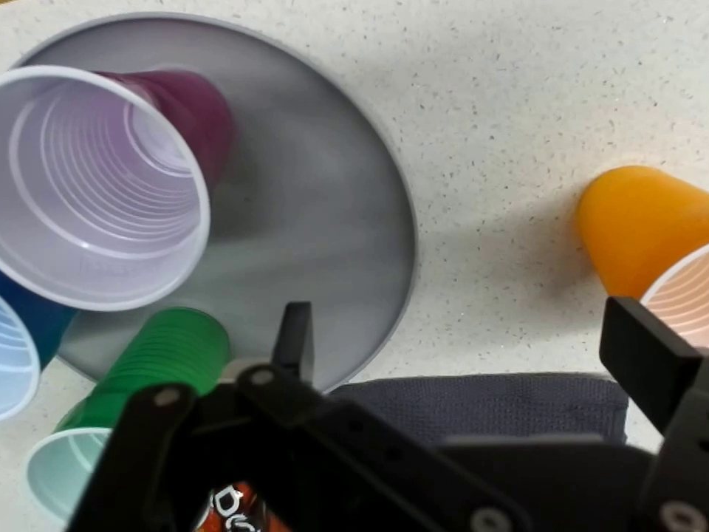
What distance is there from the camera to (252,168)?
30.8cm

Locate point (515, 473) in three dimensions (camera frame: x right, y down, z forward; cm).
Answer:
(2.6, 3.3, 8.7)

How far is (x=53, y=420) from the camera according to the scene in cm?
41.9

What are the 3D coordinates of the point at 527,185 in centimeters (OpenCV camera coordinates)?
(10.1, -4.7, 31.4)

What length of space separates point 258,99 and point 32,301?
14.6 centimetres

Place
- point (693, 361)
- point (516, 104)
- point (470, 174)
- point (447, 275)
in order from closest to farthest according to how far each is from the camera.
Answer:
1. point (693, 361)
2. point (516, 104)
3. point (470, 174)
4. point (447, 275)

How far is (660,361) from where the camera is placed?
0.422 ft

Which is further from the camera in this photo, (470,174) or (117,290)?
(470,174)

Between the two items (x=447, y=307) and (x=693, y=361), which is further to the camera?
(x=447, y=307)

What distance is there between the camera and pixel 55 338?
24.7 centimetres

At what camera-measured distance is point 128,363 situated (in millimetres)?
300

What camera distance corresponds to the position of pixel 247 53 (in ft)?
0.89

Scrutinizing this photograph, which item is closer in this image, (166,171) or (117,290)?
(117,290)

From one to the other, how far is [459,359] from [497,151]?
0.496ft

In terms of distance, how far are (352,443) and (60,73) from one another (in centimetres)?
15.4

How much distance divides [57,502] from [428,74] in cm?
29.8

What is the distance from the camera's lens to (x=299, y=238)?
330 millimetres

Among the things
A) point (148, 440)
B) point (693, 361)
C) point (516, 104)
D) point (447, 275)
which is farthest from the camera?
point (447, 275)

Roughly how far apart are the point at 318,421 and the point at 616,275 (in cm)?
20.1

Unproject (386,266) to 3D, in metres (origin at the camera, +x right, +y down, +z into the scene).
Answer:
(0.020, 0.000, 0.332)

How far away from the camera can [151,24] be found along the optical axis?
265 mm

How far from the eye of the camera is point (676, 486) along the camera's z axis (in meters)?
0.07

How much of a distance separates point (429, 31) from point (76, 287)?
20.5 cm
